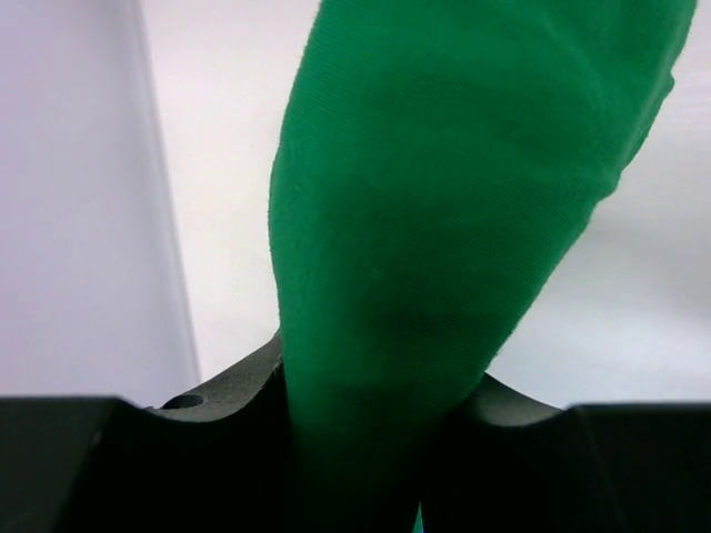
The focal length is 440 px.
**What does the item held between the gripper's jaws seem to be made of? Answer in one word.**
Fabric

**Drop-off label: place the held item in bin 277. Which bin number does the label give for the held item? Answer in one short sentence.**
The held item should go in bin 277.

**Report the depth difference of pixel <141, 270> with respect to pixel <450, 148>. Measure in millimetres.**
452 millimeters behind.

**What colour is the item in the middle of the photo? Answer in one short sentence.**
The item in the middle is green.

**Can you tell me whether pixel <40, 156> or pixel <383, 218> is closer to the camera?**
Pixel <383, 218> is closer.

**Are the camera and pixel <10, 349> less than 900 millimeters apart? True or false?**
True.

**Are the camera and the green t-shirt at <446, 222> separated by more than 43 millimeters? True or false?**
True.

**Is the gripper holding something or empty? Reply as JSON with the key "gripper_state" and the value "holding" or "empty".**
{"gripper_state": "holding"}

